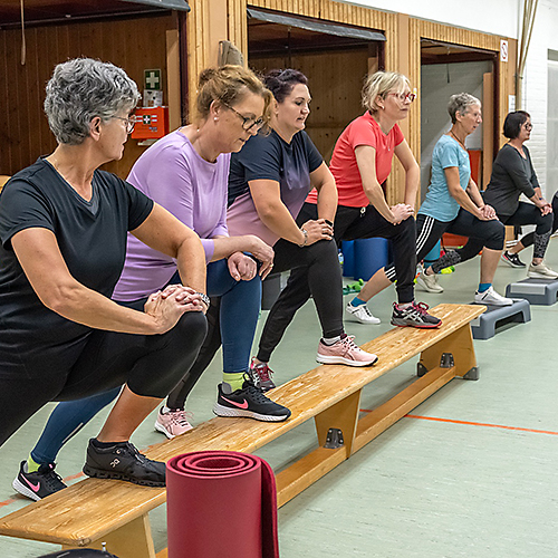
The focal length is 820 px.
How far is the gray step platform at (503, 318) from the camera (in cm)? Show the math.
Opposite edges: (471, 329), (529, 304)
Real span ≈ 42.1 cm
Span in pixels = √((529 - 471)² + (329 - 304)²) = 63 px
Depth = focal length · real span / span in pixels = 820 · 42.1 / 63 = 548.0 cm
